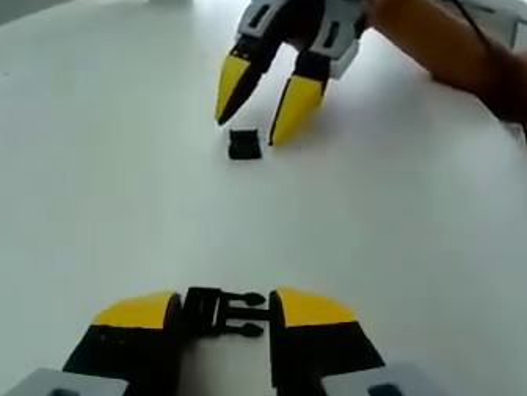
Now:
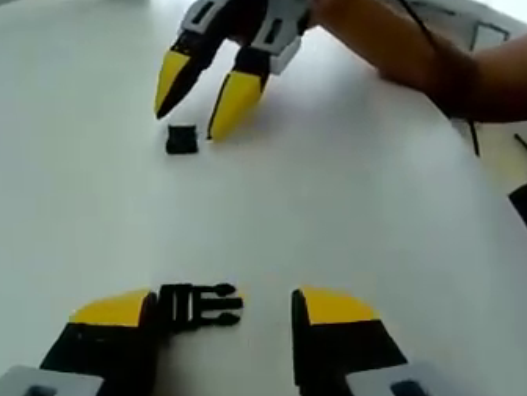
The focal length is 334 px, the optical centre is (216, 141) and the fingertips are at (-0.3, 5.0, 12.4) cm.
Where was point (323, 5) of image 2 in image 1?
[377, 7]
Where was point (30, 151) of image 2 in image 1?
[79, 157]
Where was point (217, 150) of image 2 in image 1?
[279, 155]
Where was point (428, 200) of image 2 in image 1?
[483, 204]
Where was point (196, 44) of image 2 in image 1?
[255, 49]
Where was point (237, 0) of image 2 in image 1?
[292, 3]
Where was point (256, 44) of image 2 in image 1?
[315, 48]
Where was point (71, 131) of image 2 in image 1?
[122, 136]
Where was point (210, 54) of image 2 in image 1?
[269, 58]
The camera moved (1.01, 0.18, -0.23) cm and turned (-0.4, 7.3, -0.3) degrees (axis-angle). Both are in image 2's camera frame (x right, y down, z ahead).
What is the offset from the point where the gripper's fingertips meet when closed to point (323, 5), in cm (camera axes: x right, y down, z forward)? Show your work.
Match in image 1: (377, 7)
Lens distortion: too large to triangulate
Depth ≈ 28.6 cm
Right of the camera ≈ 10.1 cm
Down from the camera ≈ -12.8 cm
From the fingertips = (right, down, depth) - fingertips = (10.1, -12.8, 28.6) - (-0.3, 5.0, 12.4) = (10.4, -17.8, 16.2) cm
Between the fingers? no
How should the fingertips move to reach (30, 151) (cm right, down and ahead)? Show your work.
Match in image 1: (79, 157)
Lens distortion: too large to triangulate
Depth ≈ 21.3 cm
Right of the camera ≈ -13.4 cm
Down from the camera ≈ 0.7 cm
From the fingertips = (right, down, depth) - fingertips = (-13.4, 0.7, 21.3) - (-0.3, 5.0, 12.4) = (-13.1, -4.3, 8.9) cm
Between the fingers? no
